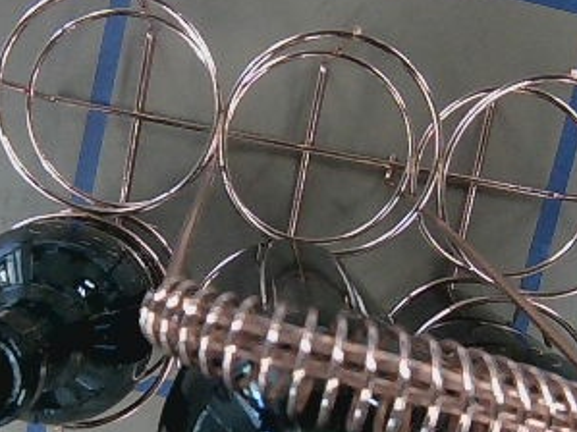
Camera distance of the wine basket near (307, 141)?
About 46.2 cm from the camera.

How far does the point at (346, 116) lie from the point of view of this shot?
The point at (346, 116) sits about 46.4 cm away.

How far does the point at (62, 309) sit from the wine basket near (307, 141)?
The distance is about 22.4 cm.

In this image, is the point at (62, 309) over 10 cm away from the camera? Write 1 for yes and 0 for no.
1

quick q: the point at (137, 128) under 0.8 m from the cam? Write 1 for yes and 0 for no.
1

